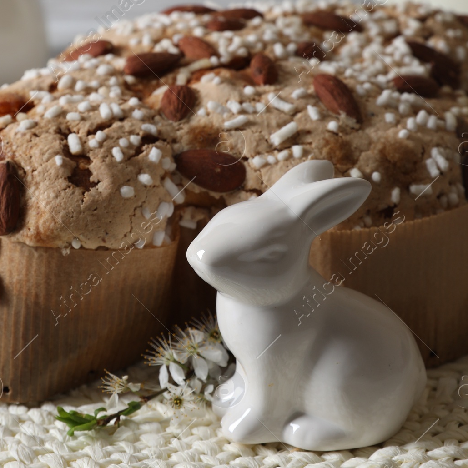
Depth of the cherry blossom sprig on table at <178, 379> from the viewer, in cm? 54.3 centimetres.
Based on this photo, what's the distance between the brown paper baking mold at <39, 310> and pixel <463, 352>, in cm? 17.0 centimetres.
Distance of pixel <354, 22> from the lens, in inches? 25.7 inches.
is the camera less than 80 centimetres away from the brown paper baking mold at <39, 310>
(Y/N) Y.
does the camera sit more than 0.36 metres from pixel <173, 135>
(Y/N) Y.
